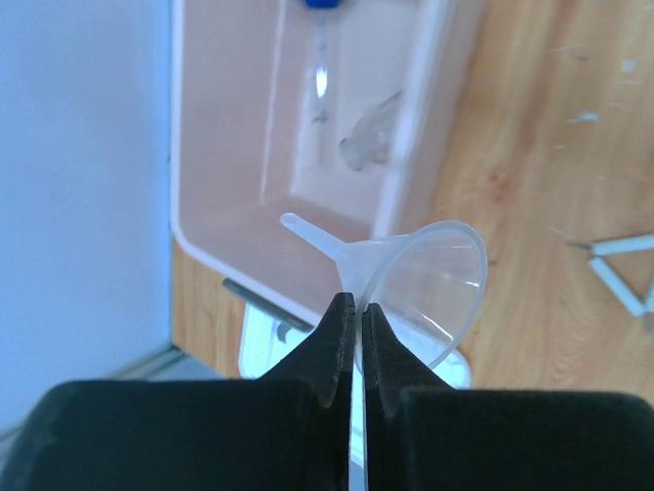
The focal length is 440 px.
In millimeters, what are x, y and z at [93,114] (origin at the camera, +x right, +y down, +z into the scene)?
(-274, -154, 539)

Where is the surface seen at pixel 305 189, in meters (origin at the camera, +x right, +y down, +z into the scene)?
(-0.024, -0.062, 0.497)

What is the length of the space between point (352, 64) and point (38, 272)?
445 millimetres

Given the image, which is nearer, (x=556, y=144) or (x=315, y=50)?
(x=556, y=144)

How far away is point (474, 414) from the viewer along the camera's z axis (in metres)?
0.031

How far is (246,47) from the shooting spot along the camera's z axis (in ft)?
1.295

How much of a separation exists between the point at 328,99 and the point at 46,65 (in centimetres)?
30.1

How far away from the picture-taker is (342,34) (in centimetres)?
42.0

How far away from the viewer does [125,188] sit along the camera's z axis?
1.993ft

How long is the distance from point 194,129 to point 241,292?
14.6 centimetres

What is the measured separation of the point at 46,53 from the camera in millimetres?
481

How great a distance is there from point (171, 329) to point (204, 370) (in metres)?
0.087

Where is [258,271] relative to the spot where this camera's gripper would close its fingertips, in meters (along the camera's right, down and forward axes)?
(-0.069, 0.002, 0.235)

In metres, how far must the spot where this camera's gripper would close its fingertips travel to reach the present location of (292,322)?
0.238

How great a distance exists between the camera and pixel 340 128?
1.473ft

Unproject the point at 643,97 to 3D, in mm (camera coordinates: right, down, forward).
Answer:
(227, -106, 298)

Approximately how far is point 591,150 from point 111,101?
52.4 centimetres

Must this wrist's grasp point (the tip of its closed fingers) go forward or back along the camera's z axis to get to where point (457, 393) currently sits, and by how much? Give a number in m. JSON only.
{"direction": "back", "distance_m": 0.116}

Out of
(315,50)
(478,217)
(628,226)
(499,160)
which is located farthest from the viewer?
(315,50)

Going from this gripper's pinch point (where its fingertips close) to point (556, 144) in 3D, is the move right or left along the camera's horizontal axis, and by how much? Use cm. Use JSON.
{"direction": "right", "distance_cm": 17.3}

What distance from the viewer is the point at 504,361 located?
0.417 meters

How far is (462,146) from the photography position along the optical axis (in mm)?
385

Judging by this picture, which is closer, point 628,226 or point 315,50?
point 628,226

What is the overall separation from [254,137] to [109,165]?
245 millimetres

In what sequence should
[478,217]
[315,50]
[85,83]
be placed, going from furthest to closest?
1. [85,83]
2. [315,50]
3. [478,217]

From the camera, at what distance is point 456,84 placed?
34.1cm

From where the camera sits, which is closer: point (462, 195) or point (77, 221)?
point (462, 195)
